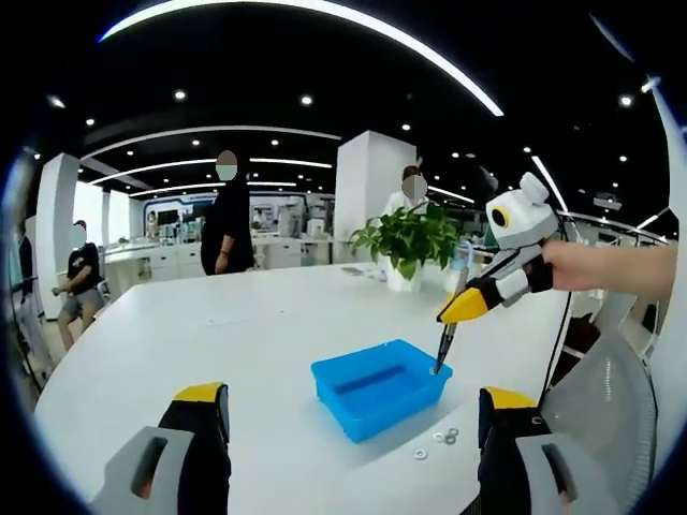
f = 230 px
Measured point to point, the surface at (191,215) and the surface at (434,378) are 580 cm apart.
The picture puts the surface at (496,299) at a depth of 19 cm.
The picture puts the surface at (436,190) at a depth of 474 cm.
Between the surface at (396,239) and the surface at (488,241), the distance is 131 cm.
